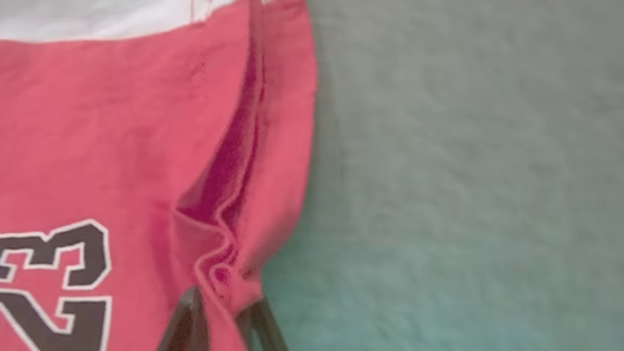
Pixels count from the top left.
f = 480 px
Question: Could you estimate how far the spot at pixel column 586, row 319 is from the camera? In inches, please. Tell me briefly.
Answer: Looks like 4.3 inches.

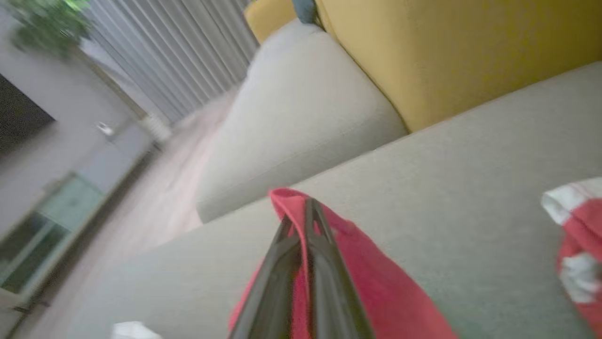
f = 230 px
Question: Could you estimate how far the spot at pixel column 365, row 90 is from the camera? In inches, please. Tell me briefly.
Answer: Looks like 21.0 inches.

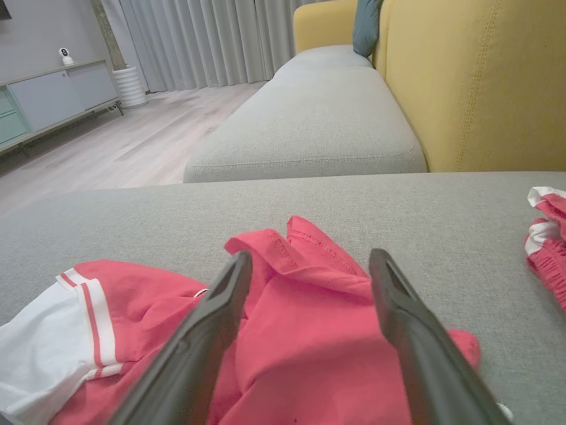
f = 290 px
Question: Could you estimate how far the spot at pixel column 440, row 42 is from the camera? In inches, please. Tell me briefly.
Answer: Looks like 22.6 inches.

